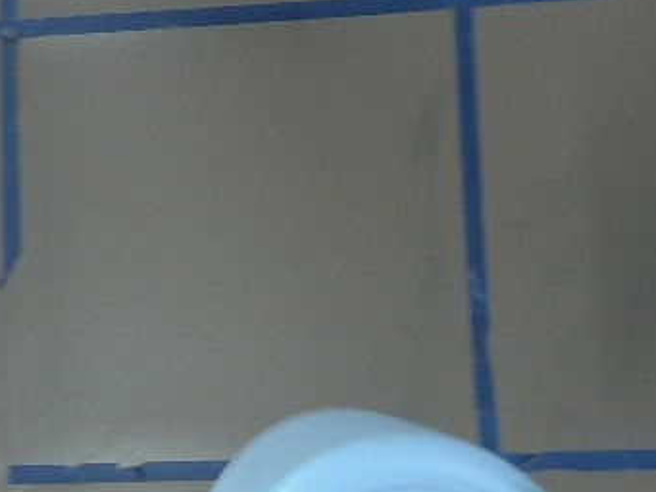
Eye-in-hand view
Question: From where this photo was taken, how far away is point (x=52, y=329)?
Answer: Around 46.5 cm.

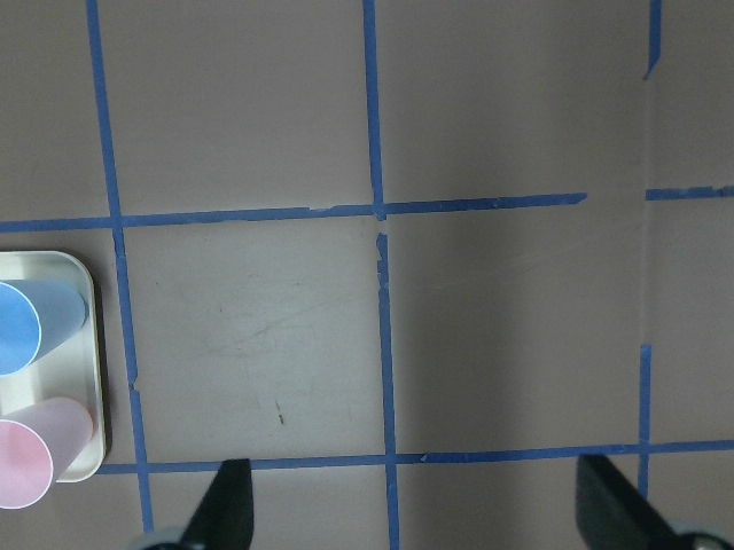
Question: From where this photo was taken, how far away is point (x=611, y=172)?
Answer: Around 46.7 cm.

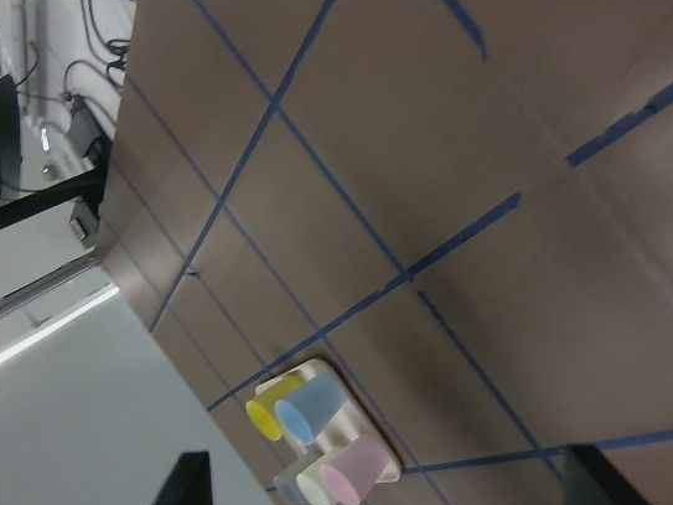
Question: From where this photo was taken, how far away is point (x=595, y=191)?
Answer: Around 42.0 cm.

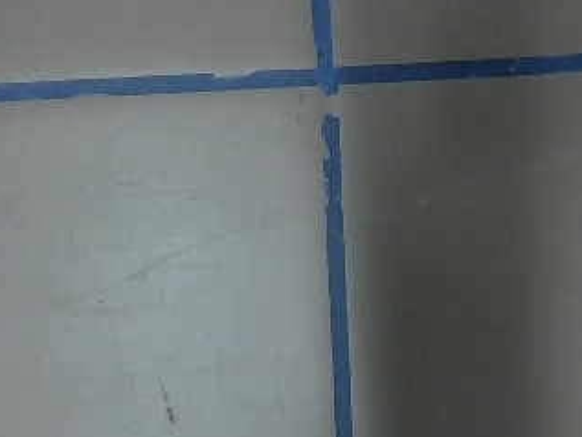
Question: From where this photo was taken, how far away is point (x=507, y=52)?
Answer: Around 46.4 cm.

